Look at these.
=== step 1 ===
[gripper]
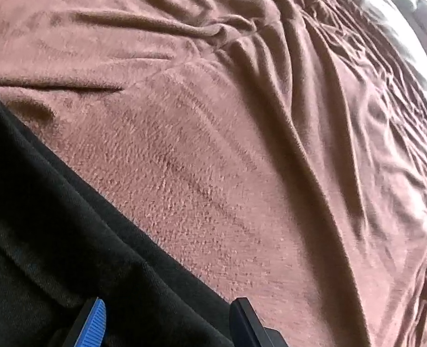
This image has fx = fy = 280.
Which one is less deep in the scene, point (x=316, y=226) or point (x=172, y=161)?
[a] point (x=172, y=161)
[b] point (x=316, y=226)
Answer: [a] point (x=172, y=161)
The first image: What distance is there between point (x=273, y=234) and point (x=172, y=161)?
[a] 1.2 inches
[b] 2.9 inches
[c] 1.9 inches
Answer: [b] 2.9 inches
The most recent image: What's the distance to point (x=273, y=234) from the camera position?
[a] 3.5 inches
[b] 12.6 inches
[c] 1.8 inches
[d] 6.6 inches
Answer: [d] 6.6 inches
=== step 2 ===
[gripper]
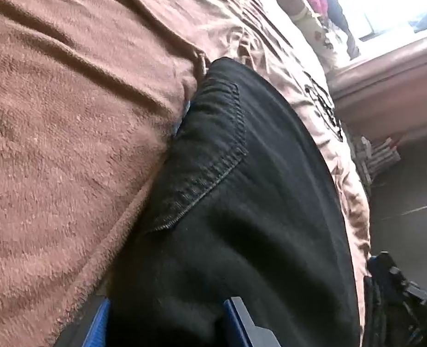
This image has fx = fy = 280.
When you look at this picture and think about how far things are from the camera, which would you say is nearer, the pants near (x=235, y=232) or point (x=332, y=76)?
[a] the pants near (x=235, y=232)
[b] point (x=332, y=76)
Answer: [a] the pants near (x=235, y=232)
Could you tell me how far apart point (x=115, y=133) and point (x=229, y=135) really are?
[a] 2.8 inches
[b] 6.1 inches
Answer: [a] 2.8 inches
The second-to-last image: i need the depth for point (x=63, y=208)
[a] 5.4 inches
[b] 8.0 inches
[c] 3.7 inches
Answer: [c] 3.7 inches
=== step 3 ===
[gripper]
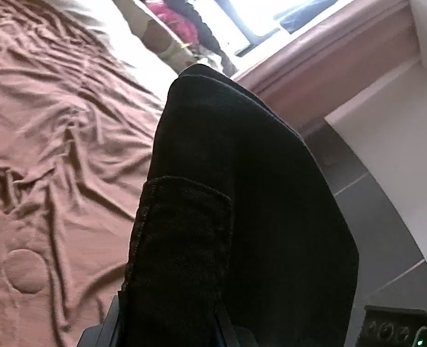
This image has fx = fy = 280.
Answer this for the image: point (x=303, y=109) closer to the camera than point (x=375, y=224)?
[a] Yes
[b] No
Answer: [b] No
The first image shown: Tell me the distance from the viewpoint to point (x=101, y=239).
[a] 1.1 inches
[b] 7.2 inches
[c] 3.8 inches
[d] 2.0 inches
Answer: [c] 3.8 inches
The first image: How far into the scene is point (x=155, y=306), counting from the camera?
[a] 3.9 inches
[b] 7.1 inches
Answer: [a] 3.9 inches
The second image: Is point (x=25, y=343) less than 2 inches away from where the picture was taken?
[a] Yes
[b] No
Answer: [b] No
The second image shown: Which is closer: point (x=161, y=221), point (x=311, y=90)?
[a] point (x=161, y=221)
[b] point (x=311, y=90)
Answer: [a] point (x=161, y=221)
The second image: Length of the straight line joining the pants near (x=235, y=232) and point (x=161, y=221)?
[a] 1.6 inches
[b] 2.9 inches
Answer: [a] 1.6 inches
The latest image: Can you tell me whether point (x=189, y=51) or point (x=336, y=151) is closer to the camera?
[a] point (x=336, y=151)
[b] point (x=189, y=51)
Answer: [b] point (x=189, y=51)
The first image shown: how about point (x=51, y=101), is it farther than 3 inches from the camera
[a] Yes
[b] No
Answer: [a] Yes
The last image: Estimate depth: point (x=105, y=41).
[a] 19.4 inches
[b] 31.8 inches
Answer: [b] 31.8 inches
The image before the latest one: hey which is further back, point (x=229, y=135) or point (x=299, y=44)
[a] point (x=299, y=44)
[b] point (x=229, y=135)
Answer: [a] point (x=299, y=44)
